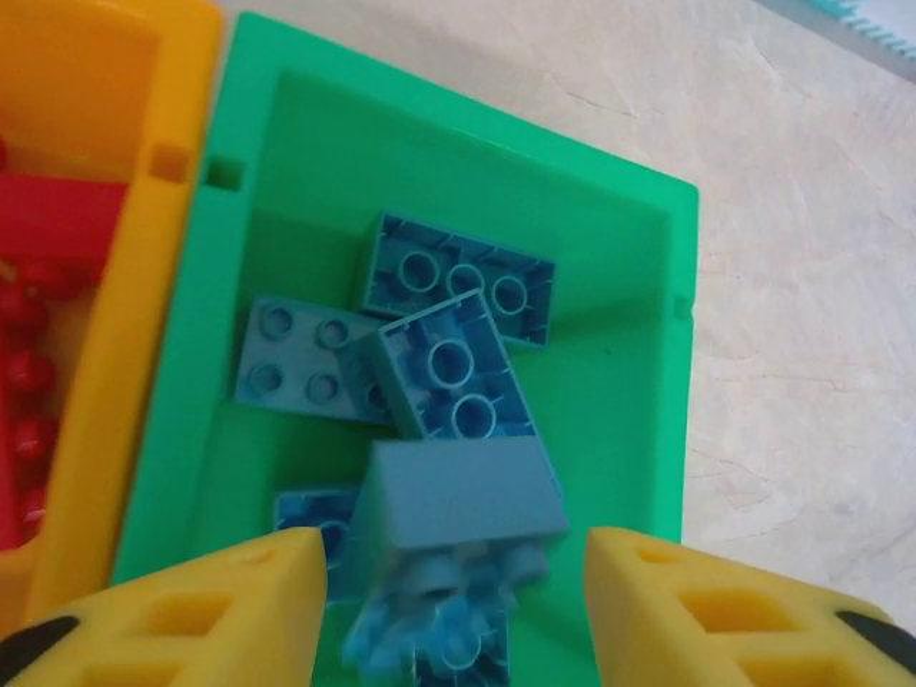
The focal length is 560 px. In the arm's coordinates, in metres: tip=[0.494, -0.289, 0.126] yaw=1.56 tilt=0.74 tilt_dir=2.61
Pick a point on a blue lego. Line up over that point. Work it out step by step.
Blue lego: pixel (458, 501)
Going straight down, the gripper lands at: (451, 556)
Gap right in the picture ≈ 0.003 m
Gap up in the picture ≈ 0.009 m
Picture right, in the arm's axes = (cos(yaw), sin(yaw)) = (cos(1.56), sin(1.56)) = (0.011, 1.000)
Picture up, in the arm's axes = (-sin(yaw), cos(yaw)) = (-1.000, 0.011)
Move = gap right × picture right + gap up × picture up = 0.003 × (0.011, 1.000) + 0.009 × (-1.000, 0.011) = (-0.009, 0.003) m
New position = tip + move = (0.494, -0.289) + (-0.009, 0.003) = (0.485, -0.286) m
Distance to move = √((-0.009)² + 0.003²) = 0.009 m
Lined up before the move (within 0.02 m)? 0.009 < 0.02, so yes
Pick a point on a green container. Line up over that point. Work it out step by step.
Green container: pixel (616, 372)
Going straight down, the gripper lands at: (451, 556)
Gap right in the picture ≈ 0.066 m
Gap up in the picture ≈ 0.038 m
Picture right, in the arm's axes = (cos(yaw), sin(yaw)) = (cos(1.56), sin(1.56)) = (0.011, 1.000)
Picture up, in the arm's axes = (-sin(yaw), cos(yaw)) = (-1.000, 0.011)
Move = gap right × picture right + gap up × picture up = 0.066 × (0.011, 1.000) + 0.038 × (-1.000, 0.011) = (-0.037, 0.066) m
New position = tip + move = (0.494, -0.289) + (-0.037, 0.066) = (0.457, -0.223) m
Distance to move = √((-0.037)² + 0.066²) = 0.076 m
Lined up before the move (within 0.02 m)? 0.076 ≥ 0.02, so no
